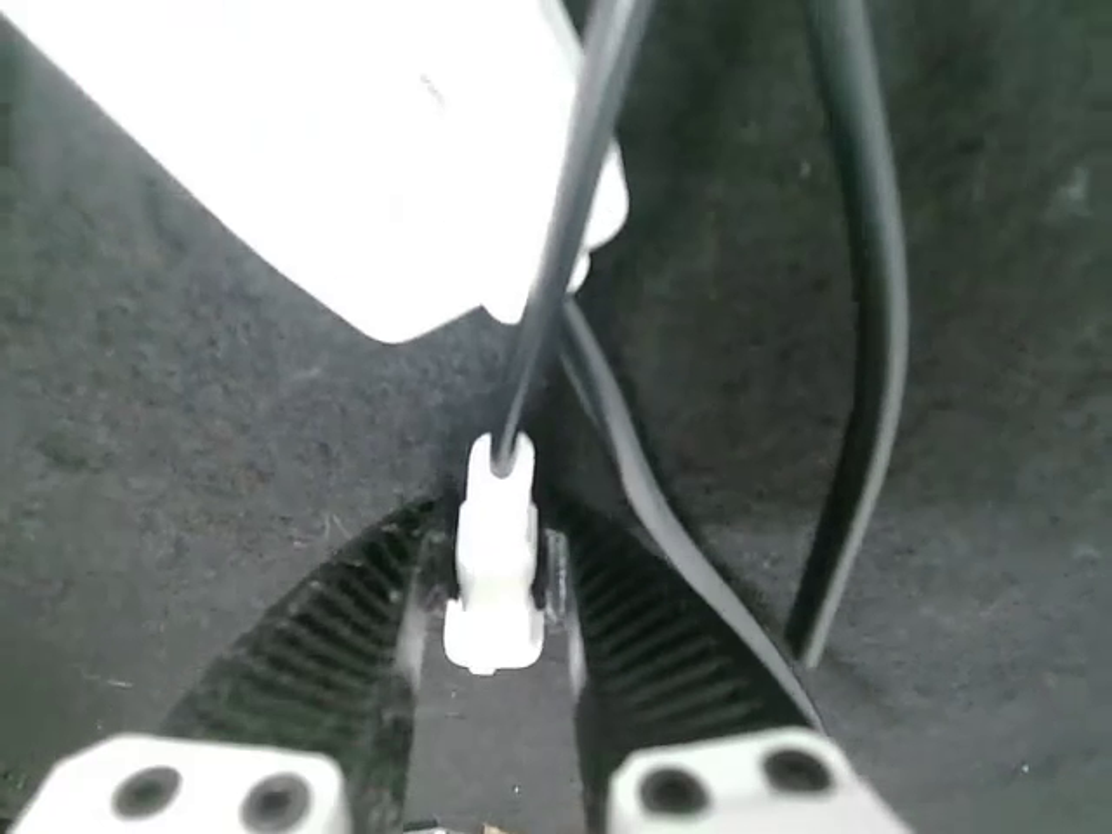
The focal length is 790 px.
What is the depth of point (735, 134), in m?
0.077
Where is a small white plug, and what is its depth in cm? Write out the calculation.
Pixel: (496, 556)
Opposite edges: (456, 554), (537, 554)
Span in the image = 537 − 456 = 81 px
Real span ≈ 1.2 cm
Depth = focal length × real span / span in the image = 790 × 1.2 / 81 = 11.7 cm
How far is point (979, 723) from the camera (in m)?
0.163
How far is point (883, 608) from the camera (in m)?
0.135
